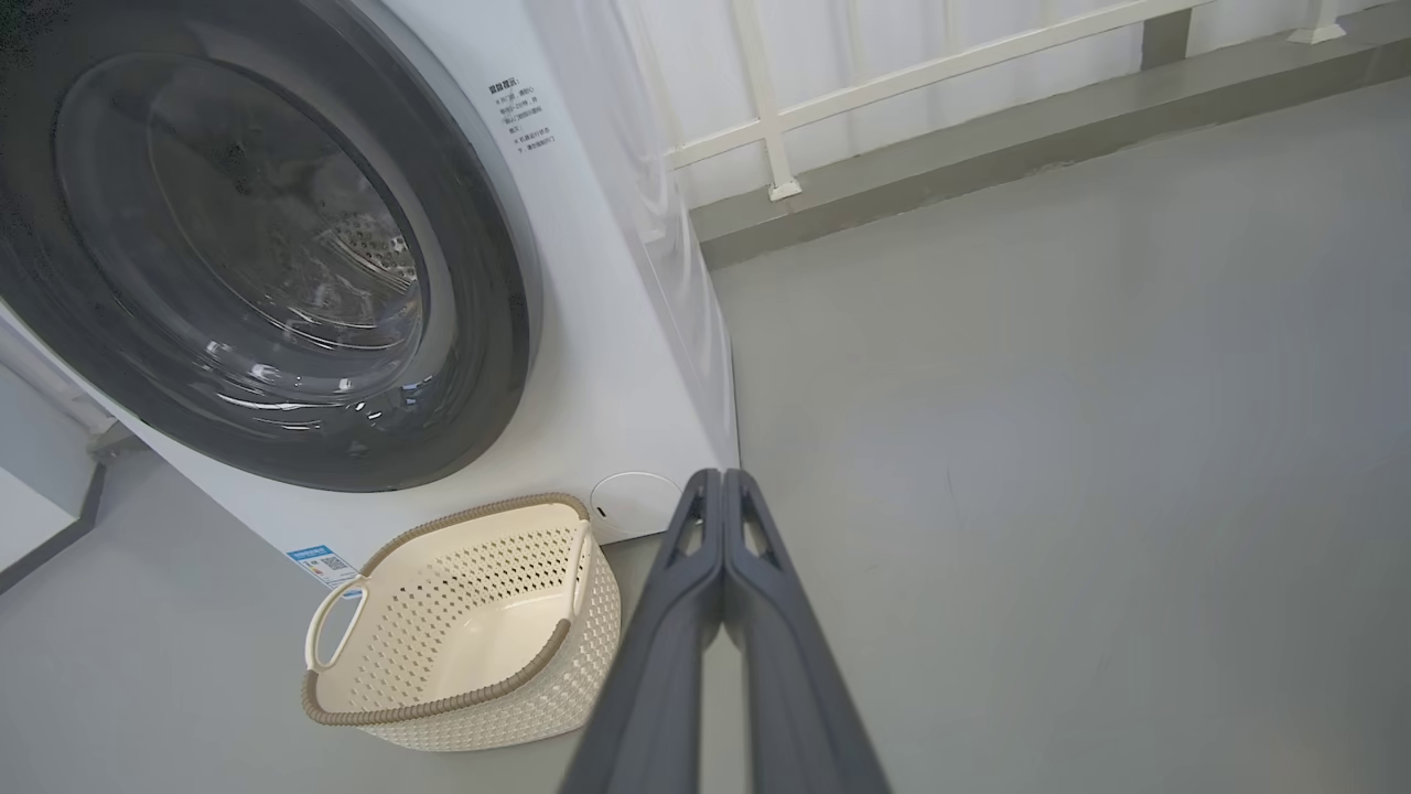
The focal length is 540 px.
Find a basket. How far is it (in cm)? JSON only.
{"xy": [467, 665], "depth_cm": 59.5}
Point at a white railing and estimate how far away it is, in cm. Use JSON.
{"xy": [776, 119], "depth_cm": 105.6}
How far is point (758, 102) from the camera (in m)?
1.042
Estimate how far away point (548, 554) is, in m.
0.606
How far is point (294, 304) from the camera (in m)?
0.482
